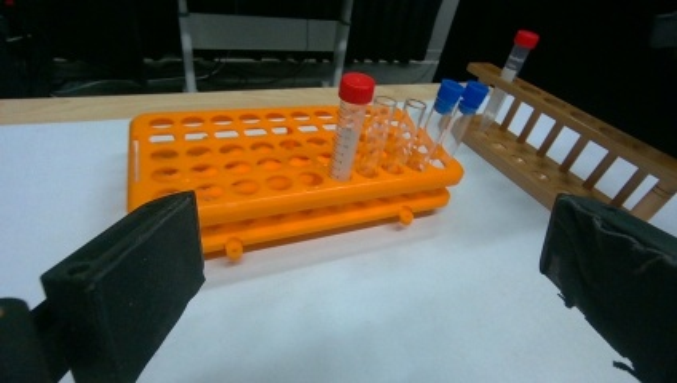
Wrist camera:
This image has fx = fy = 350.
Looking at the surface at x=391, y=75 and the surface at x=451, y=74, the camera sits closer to the surface at x=451, y=74.
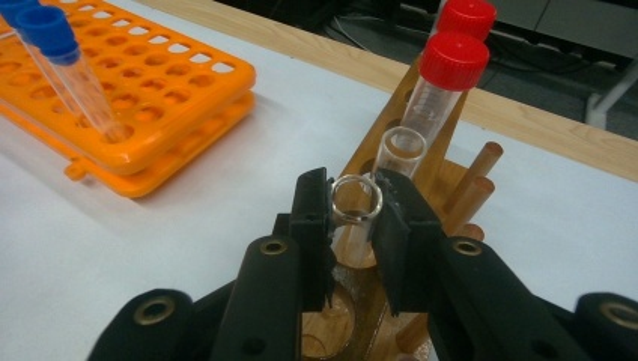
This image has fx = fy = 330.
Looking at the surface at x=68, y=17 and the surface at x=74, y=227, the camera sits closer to the surface at x=74, y=227.
